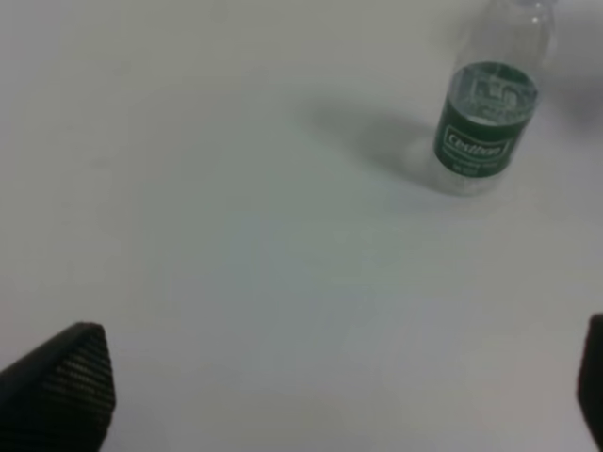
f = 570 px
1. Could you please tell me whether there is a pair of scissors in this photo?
No, there isn't.
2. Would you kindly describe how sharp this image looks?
Slightly soft and blurry.
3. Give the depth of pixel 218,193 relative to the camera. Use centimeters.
42.4
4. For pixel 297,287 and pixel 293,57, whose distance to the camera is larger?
pixel 293,57
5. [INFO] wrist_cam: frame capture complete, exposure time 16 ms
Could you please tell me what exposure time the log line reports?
The log line reports an exposure time of 16 ms.
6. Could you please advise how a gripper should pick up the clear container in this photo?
Please grip it gently around its sides, as squeezing too hard could crush it or make it slip.
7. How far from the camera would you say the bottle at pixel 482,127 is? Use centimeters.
36.8
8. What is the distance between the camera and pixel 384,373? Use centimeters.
34.2
